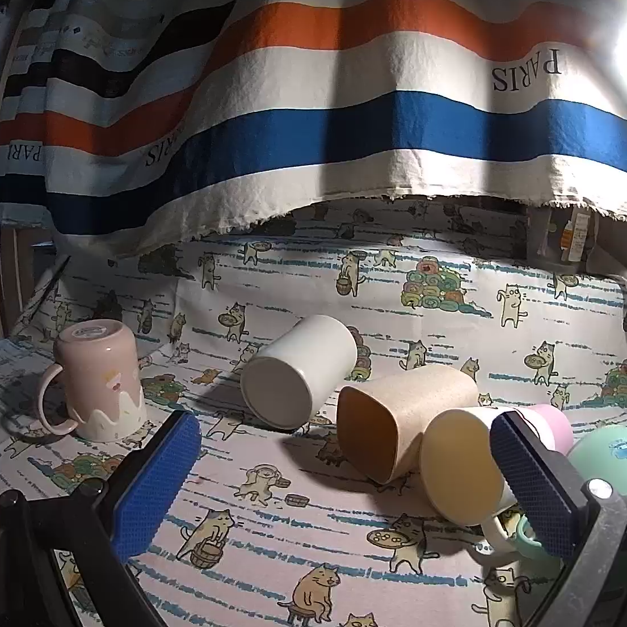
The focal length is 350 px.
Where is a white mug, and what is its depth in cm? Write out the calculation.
Location: (298, 378)
Opposite edges: (271, 343), (328, 397)
Size in the image = √((328 − 271)² + (397 − 343)²) = 79 px
Physical size ≈ 6.9 cm
Depth = focal length × physical size ÷ size in the image = 350 × 6.9 ÷ 79 = 30.6 cm
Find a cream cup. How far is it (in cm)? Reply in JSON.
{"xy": [463, 466], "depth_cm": 19.5}
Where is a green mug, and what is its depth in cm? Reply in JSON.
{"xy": [625, 466], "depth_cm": 13.2}
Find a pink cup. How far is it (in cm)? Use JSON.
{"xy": [554, 426], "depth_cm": 21.3}
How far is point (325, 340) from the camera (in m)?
0.337
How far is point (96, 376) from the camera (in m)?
0.227
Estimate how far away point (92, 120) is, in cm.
40.7
